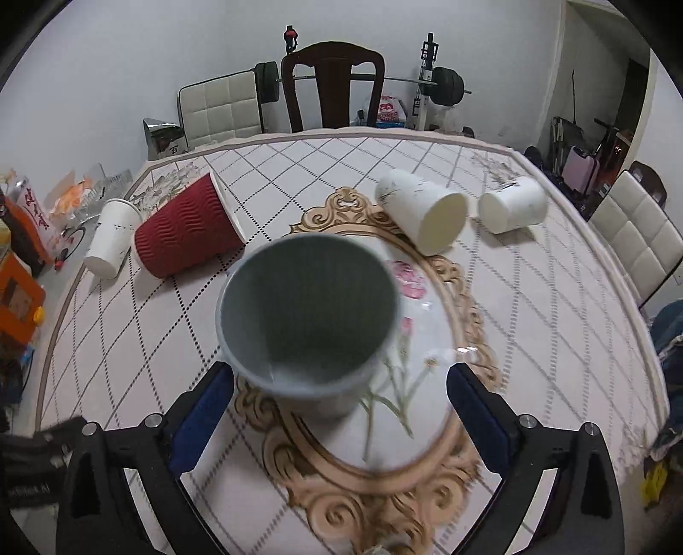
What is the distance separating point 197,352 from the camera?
0.198m

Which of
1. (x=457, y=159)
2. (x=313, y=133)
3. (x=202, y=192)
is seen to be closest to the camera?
(x=202, y=192)

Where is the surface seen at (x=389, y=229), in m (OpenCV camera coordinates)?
(0.055, -0.068, 0.285)

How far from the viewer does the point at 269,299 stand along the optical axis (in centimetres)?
14.6

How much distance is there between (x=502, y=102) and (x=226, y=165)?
2.693 metres

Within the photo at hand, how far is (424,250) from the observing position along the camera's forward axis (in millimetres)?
247

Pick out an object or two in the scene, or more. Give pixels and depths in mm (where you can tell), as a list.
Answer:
- grey mug (307, 323)
- dark chair (334, 86): 830 mm

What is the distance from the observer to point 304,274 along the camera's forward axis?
148 mm

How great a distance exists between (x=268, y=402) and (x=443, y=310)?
16.5 centimetres

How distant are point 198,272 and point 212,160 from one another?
28.8 centimetres

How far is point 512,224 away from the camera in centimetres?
26.0

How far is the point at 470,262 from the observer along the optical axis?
0.845 feet

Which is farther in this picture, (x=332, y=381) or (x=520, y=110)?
(x=520, y=110)

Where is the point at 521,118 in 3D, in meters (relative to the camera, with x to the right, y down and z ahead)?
(1.860, -1.769, 1.779)

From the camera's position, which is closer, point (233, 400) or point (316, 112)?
point (233, 400)

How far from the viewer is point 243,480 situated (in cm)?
14.0

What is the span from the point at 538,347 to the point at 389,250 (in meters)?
0.184

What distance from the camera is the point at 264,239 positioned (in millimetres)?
276
